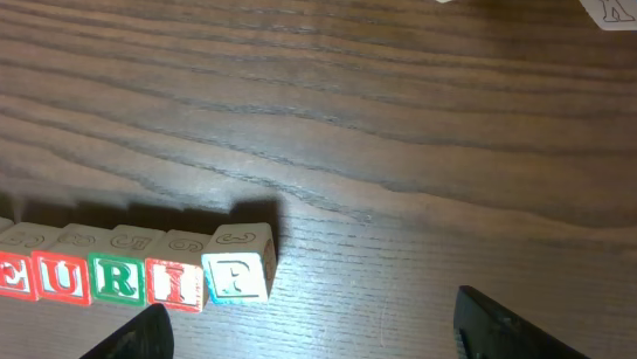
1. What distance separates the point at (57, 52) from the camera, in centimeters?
18.0cm
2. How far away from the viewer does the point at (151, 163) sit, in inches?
7.8in
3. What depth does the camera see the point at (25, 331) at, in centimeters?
24.6cm
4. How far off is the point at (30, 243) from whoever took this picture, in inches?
7.7in
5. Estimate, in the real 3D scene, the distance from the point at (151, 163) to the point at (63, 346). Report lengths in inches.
6.3in
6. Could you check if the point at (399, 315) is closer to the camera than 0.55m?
Yes
